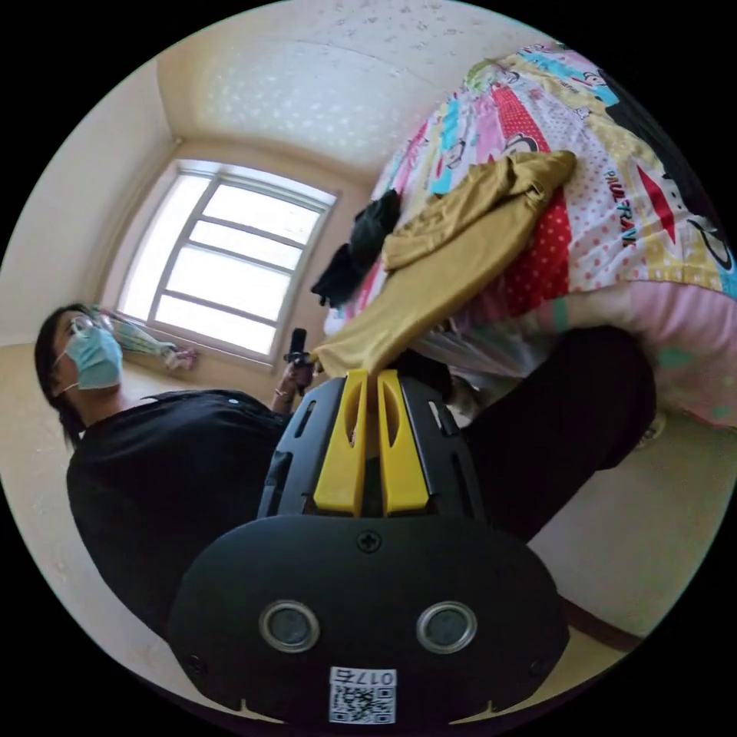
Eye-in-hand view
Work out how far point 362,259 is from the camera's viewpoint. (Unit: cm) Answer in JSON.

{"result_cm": 88.8}

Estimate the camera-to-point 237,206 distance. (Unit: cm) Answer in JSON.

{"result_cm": 151.6}

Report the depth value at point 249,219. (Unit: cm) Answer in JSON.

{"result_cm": 159.9}

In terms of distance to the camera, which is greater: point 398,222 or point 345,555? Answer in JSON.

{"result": "point 398,222"}

